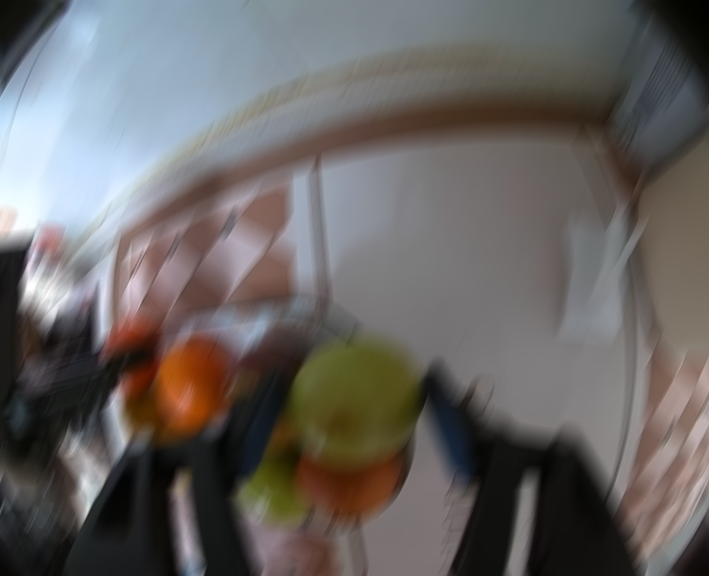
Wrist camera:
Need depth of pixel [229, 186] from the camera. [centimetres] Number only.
21.8
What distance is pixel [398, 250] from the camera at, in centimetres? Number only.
17.3
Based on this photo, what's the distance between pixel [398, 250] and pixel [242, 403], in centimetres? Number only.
13.0
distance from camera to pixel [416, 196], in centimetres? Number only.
17.2
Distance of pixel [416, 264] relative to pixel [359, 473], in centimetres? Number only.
12.5
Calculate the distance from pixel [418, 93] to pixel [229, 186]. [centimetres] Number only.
18.2
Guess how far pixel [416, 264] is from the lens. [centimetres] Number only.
16.9
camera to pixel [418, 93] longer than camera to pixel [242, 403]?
Yes
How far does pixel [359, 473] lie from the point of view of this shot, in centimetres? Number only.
11.0
